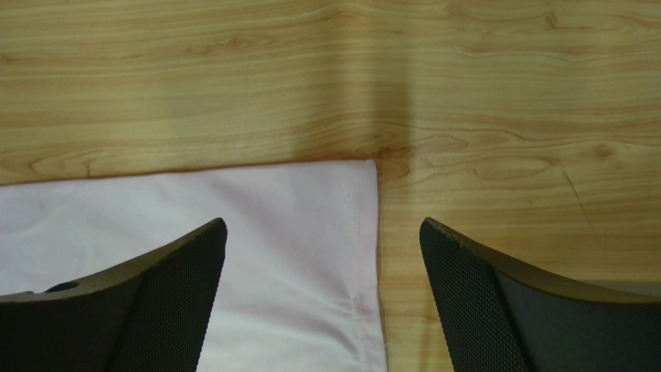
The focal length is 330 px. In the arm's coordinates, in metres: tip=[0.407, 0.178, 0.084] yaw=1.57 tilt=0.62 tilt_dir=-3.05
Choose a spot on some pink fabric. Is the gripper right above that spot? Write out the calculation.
Pink fabric: at (295, 322)
Spot straight below the gripper: (333, 184)
Gap right in the picture ≈ -0.029 m
Gap up in the picture ≈ -0.109 m
Picture right, in the arm's axes = (cos(yaw), sin(yaw)) = (cos(1.57), sin(1.57)) = (0.001, 1.000)
Picture up, in the arm's axes = (-sin(yaw), cos(yaw)) = (-1.000, 0.001)
Move = gap right × picture right + gap up × picture up = -0.029 × (0.001, 1.000) + (-0.109) × (-1.000, 0.001) = (0.109, -0.029) m
Target = tip + move = (0.407, 0.178) + (0.109, -0.029) = (0.516, 0.149) m
Distance to move = √(0.109² + (-0.029)²) = 0.113 m
Lined up (within 0.02 m)? 0.113 ≥ 0.02, so no
